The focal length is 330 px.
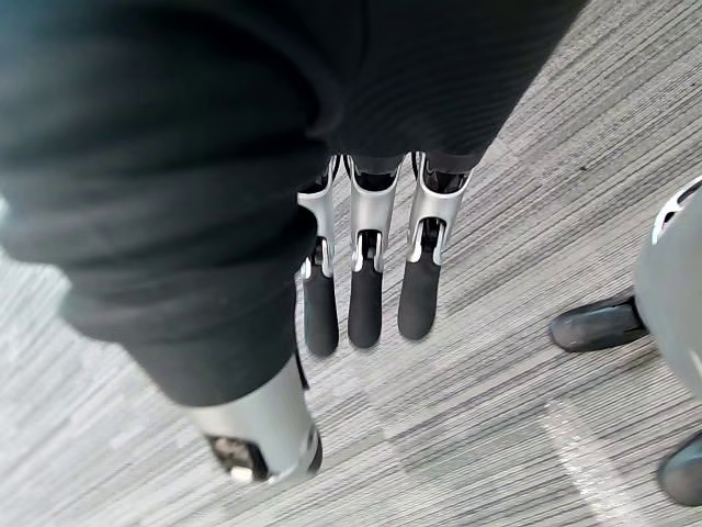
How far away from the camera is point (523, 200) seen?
1.824ft

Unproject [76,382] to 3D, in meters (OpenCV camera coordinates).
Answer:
(-1.003, 0.395, 1.239)

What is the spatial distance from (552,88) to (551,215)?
0.214 metres

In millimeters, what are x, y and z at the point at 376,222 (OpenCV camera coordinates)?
(14, -24, 143)

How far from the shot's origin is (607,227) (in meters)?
0.504

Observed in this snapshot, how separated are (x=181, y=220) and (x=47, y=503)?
1895 millimetres

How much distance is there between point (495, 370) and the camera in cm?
56.4

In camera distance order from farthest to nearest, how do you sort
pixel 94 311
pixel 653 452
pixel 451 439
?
pixel 451 439 → pixel 653 452 → pixel 94 311

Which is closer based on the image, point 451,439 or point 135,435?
point 451,439

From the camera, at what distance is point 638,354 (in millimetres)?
478

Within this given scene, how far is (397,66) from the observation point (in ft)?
0.206

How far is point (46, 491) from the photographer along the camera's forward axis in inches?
50.48

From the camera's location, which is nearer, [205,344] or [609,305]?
[205,344]

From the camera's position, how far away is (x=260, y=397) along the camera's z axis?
69 mm

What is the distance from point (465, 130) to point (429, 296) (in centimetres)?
6.6

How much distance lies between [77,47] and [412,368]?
0.645 meters

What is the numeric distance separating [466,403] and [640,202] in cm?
41.0

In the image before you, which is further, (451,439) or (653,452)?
(451,439)

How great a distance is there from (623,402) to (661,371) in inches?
2.63

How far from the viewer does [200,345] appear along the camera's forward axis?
0.062 meters

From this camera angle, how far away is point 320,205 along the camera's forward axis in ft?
0.392

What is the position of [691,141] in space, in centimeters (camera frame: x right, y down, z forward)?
(49.7, -19.5, 46.3)

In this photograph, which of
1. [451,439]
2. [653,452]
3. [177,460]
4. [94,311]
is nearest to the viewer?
[94,311]
